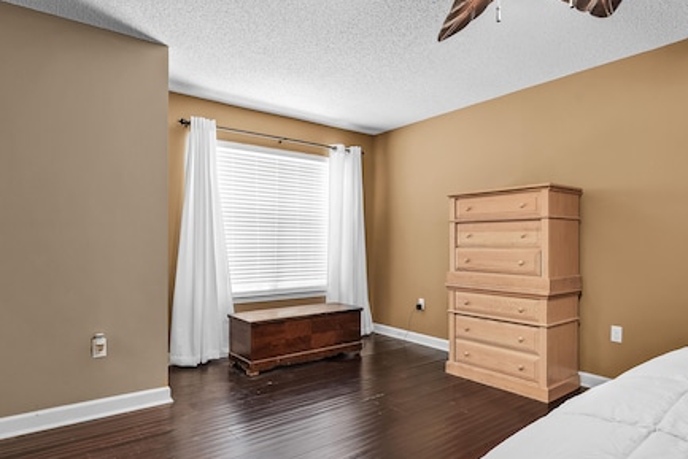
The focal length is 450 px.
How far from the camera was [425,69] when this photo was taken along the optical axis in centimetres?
345

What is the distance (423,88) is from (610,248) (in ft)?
6.53

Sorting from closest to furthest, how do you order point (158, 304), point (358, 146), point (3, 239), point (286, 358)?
1. point (3, 239)
2. point (158, 304)
3. point (286, 358)
4. point (358, 146)

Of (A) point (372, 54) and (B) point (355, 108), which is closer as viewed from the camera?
(A) point (372, 54)

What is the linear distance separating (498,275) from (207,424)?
2298 mm

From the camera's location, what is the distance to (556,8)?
2.54m

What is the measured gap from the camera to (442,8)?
8.42 feet

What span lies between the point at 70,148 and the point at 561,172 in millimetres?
3573

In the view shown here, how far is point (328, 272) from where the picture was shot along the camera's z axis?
503 cm

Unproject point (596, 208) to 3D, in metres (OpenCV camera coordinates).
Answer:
(1.95, -0.16, 3.38)

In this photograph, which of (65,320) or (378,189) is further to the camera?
(378,189)

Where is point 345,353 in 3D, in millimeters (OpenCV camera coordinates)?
(21, 1190, 4278)

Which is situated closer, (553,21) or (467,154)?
(553,21)

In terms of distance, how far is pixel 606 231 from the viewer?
10.9 feet

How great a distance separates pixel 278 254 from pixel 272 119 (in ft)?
4.63

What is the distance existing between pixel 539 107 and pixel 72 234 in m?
3.64

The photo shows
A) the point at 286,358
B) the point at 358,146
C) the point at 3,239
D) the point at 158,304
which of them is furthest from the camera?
the point at 358,146

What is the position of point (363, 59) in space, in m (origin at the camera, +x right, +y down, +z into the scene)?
(0.14, -1.25, 3.29)

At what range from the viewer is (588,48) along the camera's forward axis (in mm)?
3073

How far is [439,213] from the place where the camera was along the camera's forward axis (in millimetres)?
4701

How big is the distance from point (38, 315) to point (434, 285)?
3436 mm

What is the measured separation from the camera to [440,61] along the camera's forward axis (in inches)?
130

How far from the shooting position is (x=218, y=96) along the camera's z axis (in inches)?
165
